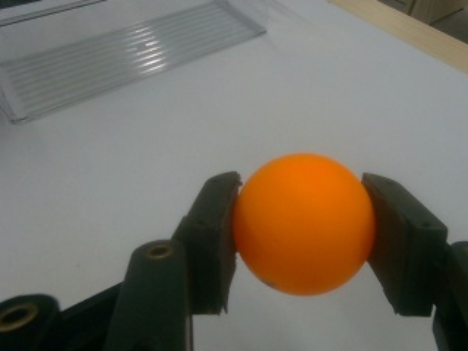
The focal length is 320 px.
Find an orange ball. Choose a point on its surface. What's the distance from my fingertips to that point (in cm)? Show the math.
Where the fingertips would meet: pixel (295, 193), depth ≈ 11.2 cm
Orange ball: pixel (303, 227), depth ≈ 7.1 cm
Forward = object depth - fingertip depth = 7.1 - 11.2 = -4.1 cm
Right of the fingertips ≈ -0.1 cm
Down from the fingertips ≈ 0.5 cm
Distance = sqrt(forward^2 + right^2 + down^2) = sqrt((-4.1)^2 + (-0.1)^2 + 0.5^2) = 4.1 cm
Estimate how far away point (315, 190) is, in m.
0.075
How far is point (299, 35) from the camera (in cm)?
34.0
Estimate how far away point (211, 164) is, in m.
0.230
